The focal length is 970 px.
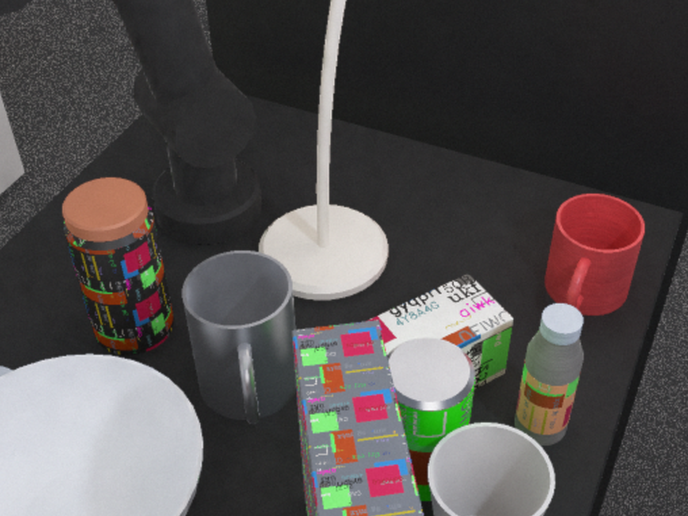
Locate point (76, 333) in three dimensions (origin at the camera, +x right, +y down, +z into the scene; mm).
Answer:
(-236, 67, 871)

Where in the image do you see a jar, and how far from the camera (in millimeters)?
(118, 264), 771 millimeters

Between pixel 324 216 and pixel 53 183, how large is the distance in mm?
1517

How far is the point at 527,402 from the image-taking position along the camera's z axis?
0.751 metres

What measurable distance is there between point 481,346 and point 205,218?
30.4 cm

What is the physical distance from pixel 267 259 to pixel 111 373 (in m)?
0.149

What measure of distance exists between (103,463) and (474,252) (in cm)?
39.4

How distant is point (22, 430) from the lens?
76.2 centimetres

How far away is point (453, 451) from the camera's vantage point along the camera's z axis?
2.212ft

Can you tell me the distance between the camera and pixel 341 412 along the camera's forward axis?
56.8 cm

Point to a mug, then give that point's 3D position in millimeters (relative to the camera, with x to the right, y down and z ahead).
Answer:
[241, 348], at (-76, 68, 728)

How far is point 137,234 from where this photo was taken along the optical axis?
768mm

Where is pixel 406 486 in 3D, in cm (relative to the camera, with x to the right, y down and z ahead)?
(3.5, 12.6, 53.1)

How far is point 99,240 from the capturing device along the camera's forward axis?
75.5cm

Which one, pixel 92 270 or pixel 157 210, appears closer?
pixel 92 270

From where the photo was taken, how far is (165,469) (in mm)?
745

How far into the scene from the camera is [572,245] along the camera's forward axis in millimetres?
833

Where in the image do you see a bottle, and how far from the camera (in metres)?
(550, 375), 0.715 metres
